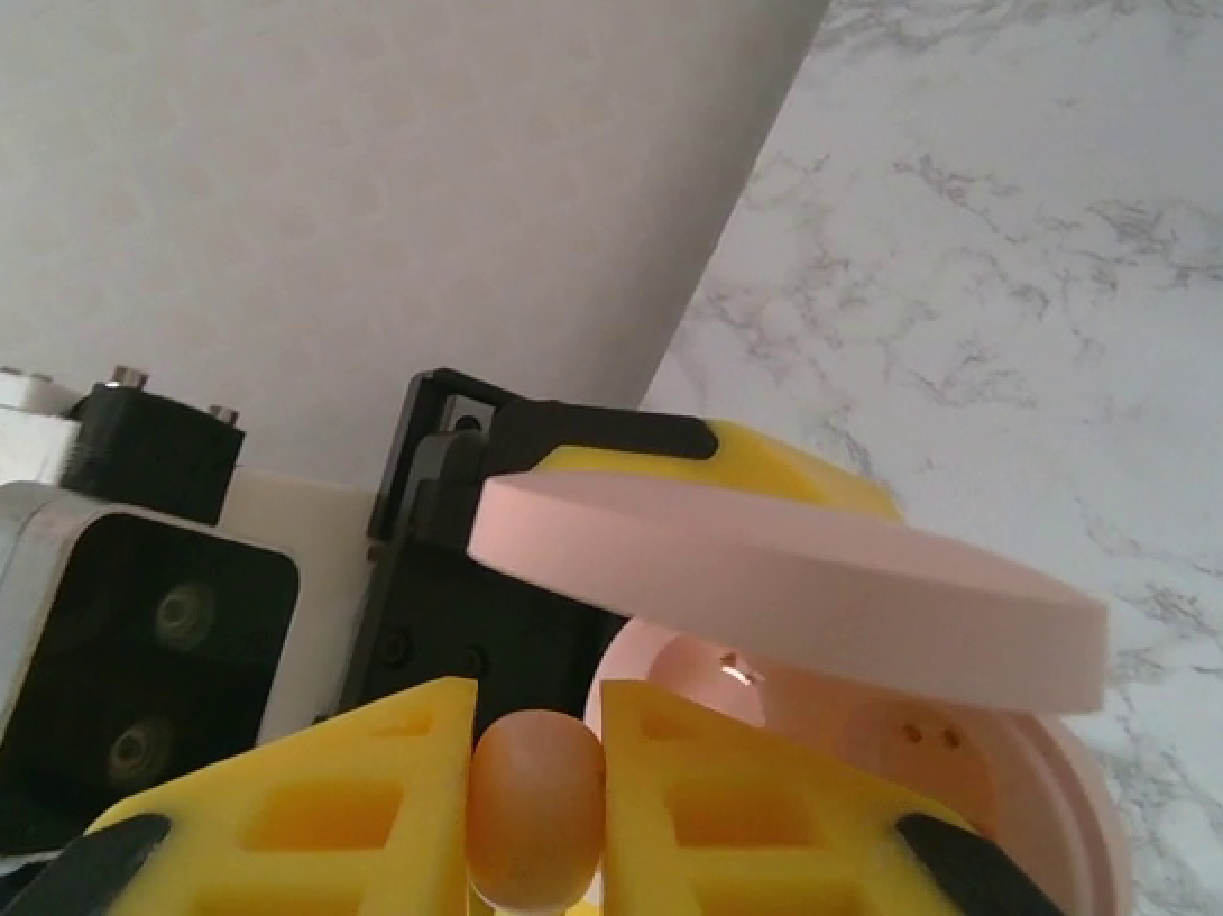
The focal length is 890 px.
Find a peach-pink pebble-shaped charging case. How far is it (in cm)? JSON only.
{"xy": [878, 640], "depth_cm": 5.9}
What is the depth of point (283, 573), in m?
0.13
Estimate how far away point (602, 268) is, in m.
0.75
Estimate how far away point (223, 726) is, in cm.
12.3
